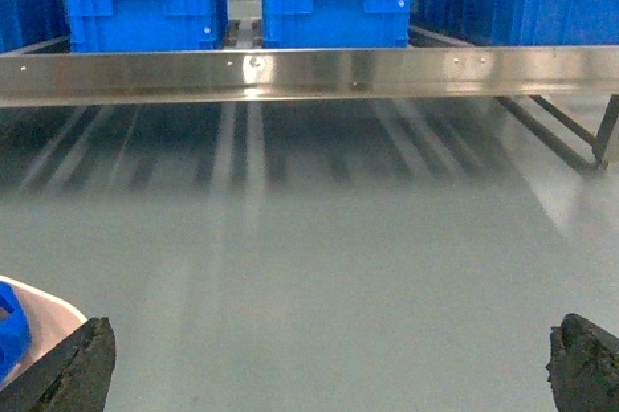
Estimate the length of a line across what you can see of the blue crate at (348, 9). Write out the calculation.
Physical span ≈ 30.3 cm
Endpoints: (263, 9), (410, 9)
Span in pixels = 410 - 263 = 147 px
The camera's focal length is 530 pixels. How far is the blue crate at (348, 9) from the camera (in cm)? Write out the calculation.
Depth = focal length * physical span / span in pixels = 530 * 30.3 / 147 = 109.2 cm
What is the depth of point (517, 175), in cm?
137.9
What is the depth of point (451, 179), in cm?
137.0
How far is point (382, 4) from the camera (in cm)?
109.7
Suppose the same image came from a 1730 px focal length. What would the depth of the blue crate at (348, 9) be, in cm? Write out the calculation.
Depth = focal length * physical span / span in pixels = 1730 * 30.3 / 147 = 356.6 cm
